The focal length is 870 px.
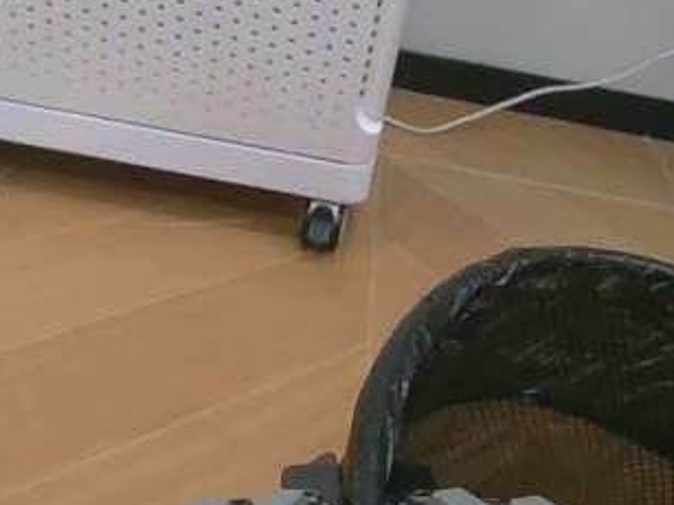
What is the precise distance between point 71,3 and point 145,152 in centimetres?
15.2

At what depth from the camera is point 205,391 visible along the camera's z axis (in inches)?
26.68

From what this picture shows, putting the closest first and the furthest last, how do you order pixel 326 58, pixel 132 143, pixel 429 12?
1. pixel 326 58
2. pixel 132 143
3. pixel 429 12

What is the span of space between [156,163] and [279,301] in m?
0.187

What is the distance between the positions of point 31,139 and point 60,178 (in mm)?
80

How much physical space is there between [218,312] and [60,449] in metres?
0.210

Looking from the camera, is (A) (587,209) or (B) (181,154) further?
(A) (587,209)

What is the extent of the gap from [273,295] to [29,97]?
0.985 feet

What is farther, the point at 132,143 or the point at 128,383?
the point at 132,143

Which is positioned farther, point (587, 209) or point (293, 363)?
point (587, 209)

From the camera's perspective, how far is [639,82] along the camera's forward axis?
4.200 ft

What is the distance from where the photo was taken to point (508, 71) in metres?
1.281

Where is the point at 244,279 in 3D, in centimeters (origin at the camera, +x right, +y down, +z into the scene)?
(-8.8, 2.7, 81.7)

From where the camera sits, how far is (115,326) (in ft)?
2.382

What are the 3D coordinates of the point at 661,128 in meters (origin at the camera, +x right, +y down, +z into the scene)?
(0.484, -0.184, 1.306)

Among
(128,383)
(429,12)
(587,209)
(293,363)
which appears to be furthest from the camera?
(429,12)

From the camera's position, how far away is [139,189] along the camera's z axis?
0.921 metres

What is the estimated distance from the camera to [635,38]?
1.247m

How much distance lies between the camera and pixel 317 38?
77.0 cm

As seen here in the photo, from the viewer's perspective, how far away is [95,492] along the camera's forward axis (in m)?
0.571

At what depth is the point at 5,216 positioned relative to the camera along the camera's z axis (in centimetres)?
83.5

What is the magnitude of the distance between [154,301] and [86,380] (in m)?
0.120

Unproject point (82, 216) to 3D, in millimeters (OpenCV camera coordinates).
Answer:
(-256, -36, 860)
